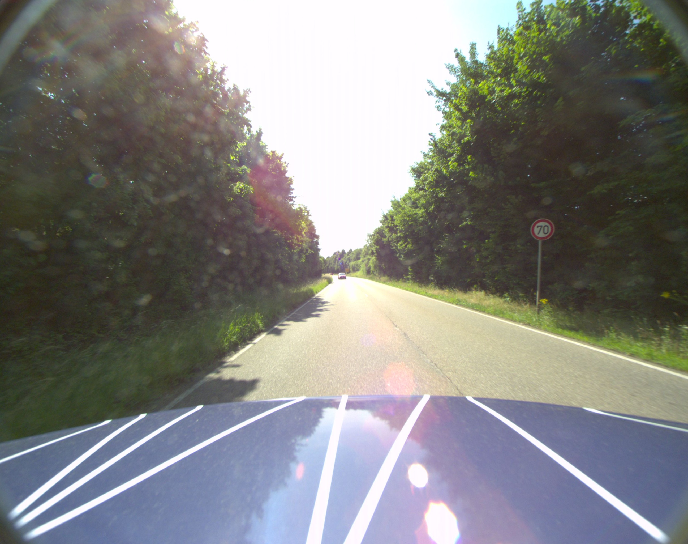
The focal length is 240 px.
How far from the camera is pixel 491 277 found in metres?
11.7

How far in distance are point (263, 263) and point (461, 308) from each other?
538 inches

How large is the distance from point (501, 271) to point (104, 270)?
48.1 feet

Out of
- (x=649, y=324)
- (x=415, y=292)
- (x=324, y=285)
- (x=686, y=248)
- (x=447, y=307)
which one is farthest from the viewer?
(x=324, y=285)

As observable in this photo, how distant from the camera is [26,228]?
454 centimetres

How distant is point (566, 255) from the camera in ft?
30.6

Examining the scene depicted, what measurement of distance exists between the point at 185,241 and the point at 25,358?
4794 millimetres

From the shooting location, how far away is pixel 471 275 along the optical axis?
557 inches

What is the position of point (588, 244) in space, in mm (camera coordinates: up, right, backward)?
(883, 7059, -7023)

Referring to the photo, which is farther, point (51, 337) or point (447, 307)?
point (447, 307)

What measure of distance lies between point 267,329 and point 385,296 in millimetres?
10378

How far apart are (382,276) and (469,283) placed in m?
28.4

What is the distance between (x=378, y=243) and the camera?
3451cm

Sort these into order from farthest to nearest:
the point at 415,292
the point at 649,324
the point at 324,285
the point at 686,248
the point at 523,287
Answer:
the point at 324,285 > the point at 415,292 > the point at 523,287 > the point at 649,324 > the point at 686,248

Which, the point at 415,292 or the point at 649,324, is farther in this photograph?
the point at 415,292

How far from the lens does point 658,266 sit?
550 cm

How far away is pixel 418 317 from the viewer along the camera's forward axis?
8.59 m

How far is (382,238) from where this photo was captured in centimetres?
3432

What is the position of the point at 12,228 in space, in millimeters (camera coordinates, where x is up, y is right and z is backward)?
(826, -5994, -4354)

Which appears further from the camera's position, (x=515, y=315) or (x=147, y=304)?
(x=147, y=304)

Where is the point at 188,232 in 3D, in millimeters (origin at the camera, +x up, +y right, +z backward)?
(1845, -6868, -10608)

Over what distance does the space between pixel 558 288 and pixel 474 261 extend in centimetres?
480

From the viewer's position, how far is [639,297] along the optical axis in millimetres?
5761
